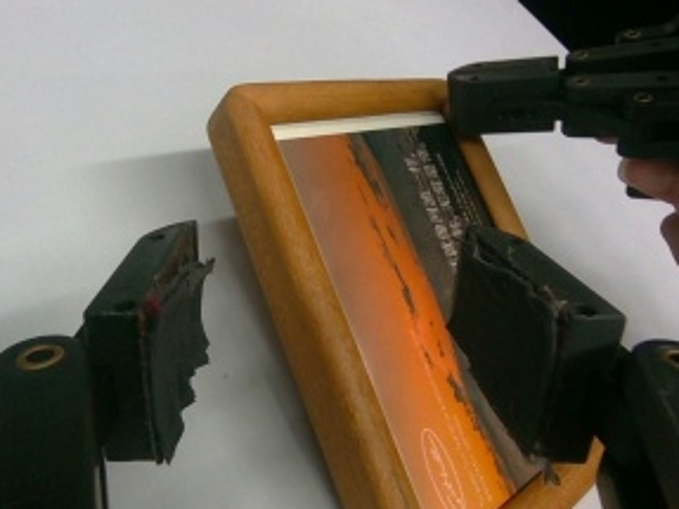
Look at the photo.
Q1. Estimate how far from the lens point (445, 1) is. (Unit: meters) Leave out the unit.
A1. 0.465

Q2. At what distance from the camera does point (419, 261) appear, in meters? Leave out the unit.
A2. 0.192

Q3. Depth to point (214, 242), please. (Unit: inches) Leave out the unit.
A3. 8.0

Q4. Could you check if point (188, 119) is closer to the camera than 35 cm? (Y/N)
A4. Y

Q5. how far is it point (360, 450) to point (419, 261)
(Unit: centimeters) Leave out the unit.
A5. 7.3

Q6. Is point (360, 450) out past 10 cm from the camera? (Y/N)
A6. Y

